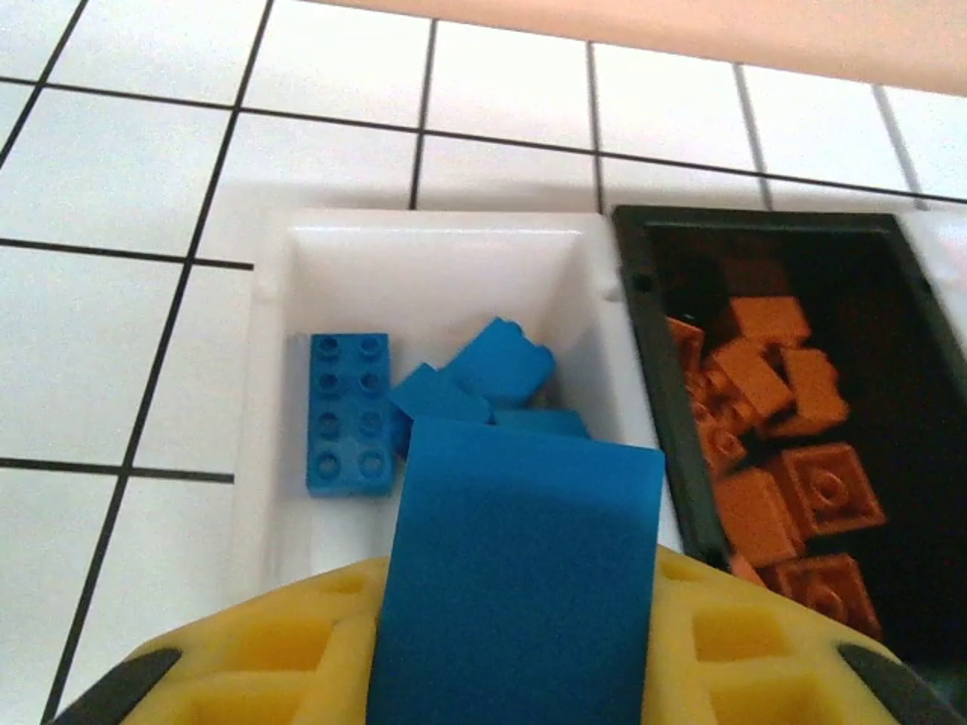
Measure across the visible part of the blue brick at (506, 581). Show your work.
Actual size ≈ 2.8 cm
Edges: (388, 570), (651, 595)
Size in pixels = √((651 − 388)² + (595 − 570)²) = 264 px
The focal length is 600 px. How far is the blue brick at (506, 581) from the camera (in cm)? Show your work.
Depth = focal length × actual size ÷ size in pixels = 600 × 2.8 ÷ 264 = 6.4 cm
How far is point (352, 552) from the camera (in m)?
0.23
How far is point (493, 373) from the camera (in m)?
0.23
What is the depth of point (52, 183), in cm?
28.5
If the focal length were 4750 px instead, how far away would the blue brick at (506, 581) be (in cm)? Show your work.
Depth = focal length × actual size ÷ size in pixels = 4750 × 2.8 ÷ 264 = 50.4 cm
